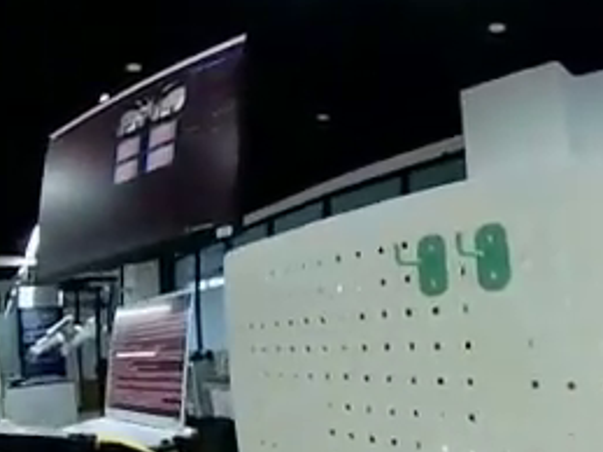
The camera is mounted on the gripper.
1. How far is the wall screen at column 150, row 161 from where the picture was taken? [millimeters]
The wall screen at column 150, row 161 sits about 863 mm away.
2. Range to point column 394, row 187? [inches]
Roughly 162.7 in from the viewpoint.
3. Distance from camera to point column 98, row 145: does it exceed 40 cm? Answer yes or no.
yes
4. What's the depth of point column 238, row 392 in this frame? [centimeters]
Estimated at 56.1 cm.
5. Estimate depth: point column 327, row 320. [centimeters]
I'd say 43.7 cm.
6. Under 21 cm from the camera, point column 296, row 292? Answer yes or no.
no
